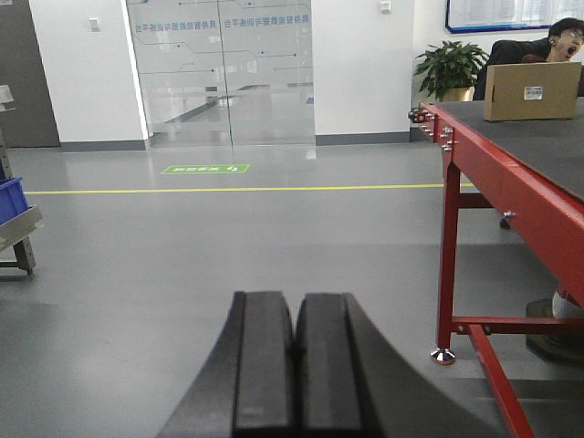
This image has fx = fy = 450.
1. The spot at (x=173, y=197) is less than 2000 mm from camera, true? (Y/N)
N
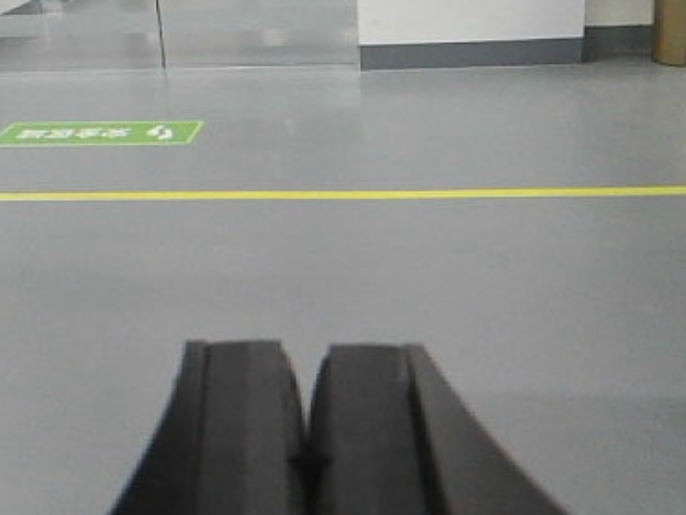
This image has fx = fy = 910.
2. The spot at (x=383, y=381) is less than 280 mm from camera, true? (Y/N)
Y
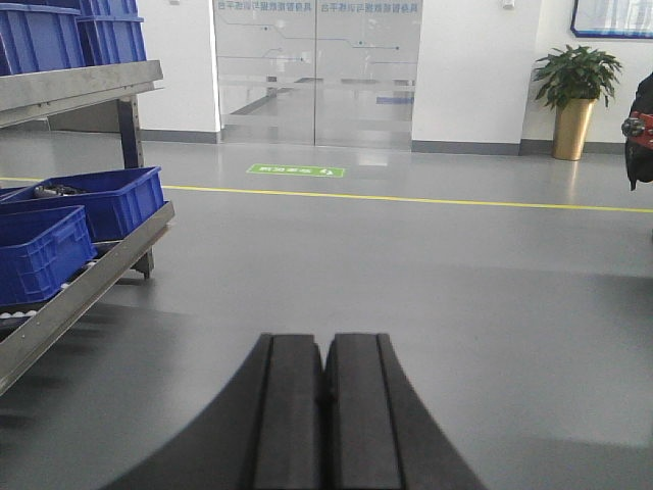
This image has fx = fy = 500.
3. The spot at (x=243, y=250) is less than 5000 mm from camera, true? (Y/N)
Y
